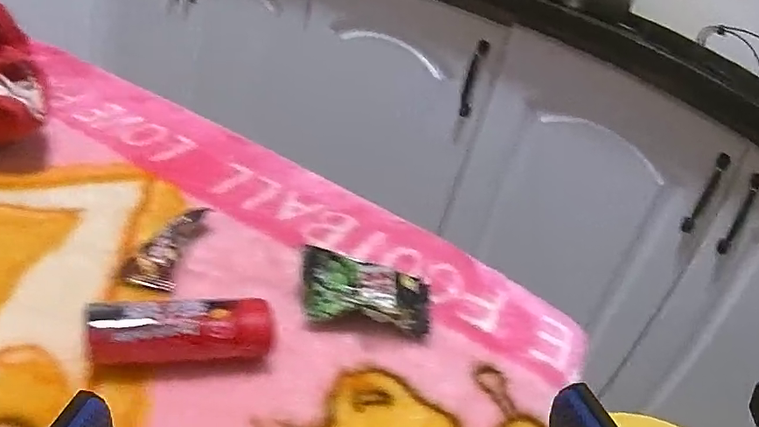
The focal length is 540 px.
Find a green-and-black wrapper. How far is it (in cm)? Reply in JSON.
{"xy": [366, 293], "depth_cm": 31.4}
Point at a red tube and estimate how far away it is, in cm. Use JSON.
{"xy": [181, 331], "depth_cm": 23.9}
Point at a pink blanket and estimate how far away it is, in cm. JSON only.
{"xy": [413, 256], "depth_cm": 38.2}
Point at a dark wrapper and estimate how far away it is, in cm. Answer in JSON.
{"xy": [165, 249], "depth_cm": 30.4}
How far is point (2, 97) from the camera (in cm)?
32.2
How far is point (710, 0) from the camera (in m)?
0.872
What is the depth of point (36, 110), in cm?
34.8
